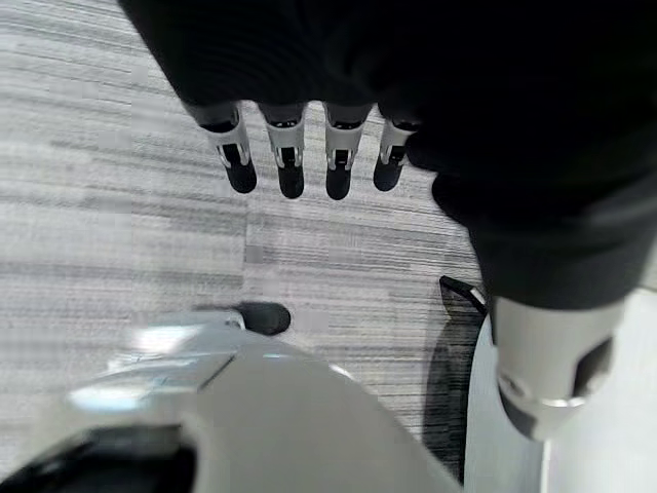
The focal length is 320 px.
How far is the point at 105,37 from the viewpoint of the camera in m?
0.562

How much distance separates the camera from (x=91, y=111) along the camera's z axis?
54.9 centimetres

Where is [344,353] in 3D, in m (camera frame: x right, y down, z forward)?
(0.018, 0.184, 0.663)

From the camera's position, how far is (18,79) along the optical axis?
0.520 m

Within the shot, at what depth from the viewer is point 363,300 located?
2.235ft

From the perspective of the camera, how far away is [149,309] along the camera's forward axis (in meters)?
0.558

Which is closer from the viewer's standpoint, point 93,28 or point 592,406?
point 592,406

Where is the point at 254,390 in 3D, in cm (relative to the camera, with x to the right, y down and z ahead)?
(-4.0, 6.2, 15.9)

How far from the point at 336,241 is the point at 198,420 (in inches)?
20.11

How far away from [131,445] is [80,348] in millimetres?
458

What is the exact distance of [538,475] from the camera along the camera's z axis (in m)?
0.385

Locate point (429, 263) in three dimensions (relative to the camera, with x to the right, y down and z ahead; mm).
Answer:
(216, -3, 738)

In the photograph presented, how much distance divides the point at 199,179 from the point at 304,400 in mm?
546

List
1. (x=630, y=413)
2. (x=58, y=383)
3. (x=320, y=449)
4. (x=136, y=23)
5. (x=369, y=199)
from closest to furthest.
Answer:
1. (x=136, y=23)
2. (x=320, y=449)
3. (x=630, y=413)
4. (x=58, y=383)
5. (x=369, y=199)

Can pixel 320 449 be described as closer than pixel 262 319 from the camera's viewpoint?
Yes

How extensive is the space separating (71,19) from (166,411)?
72.0 cm

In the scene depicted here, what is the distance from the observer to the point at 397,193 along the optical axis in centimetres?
71.9

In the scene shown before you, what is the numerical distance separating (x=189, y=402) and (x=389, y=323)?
54.6 centimetres

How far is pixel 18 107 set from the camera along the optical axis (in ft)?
1.700

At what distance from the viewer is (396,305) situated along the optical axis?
70.5 centimetres

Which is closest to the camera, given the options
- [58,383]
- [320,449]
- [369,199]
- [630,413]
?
[320,449]

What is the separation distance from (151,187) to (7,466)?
0.496 m

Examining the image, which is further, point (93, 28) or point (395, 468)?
point (93, 28)
